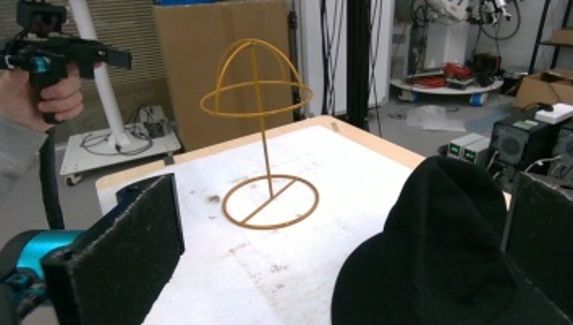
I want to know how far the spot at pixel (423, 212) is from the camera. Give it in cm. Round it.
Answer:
The spot at pixel (423, 212) sits about 31 cm away.
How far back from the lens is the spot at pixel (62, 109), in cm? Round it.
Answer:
About 47 cm from the camera.
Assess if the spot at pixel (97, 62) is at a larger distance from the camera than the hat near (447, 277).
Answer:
yes
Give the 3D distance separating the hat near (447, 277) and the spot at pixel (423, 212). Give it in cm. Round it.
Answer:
7 cm or so.
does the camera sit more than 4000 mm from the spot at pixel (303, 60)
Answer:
no
